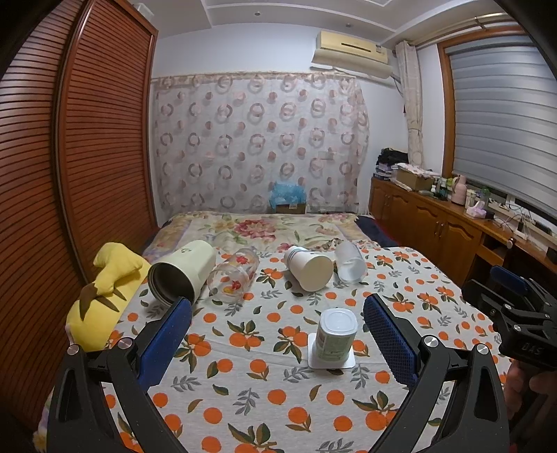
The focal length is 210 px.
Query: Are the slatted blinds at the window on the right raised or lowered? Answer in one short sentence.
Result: The blinds are lowered over the window.
Query: Is it the surface at (x=436, y=120) or the white square coaster at (x=331, y=362) that's closer to the camera? Answer in JSON.
Result: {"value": "white square coaster at (x=331, y=362)"}
Query: Is the surface at (x=261, y=322) more distant from the camera than 100 mm? Answer in JSON.
Result: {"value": true}
Query: The wooden cabinet at (x=452, y=229) to the point at (x=336, y=332), how far? I need it in mm. Answer in JSON.
Result: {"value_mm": 1477}
Query: What depth does the camera see the cream tumbler at (x=183, y=272) at? I need it in mm. Answer in JSON.
Result: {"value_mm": 287}
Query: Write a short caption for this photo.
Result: Cups on a floral-covered bed
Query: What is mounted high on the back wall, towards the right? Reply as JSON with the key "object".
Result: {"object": "air conditioner"}
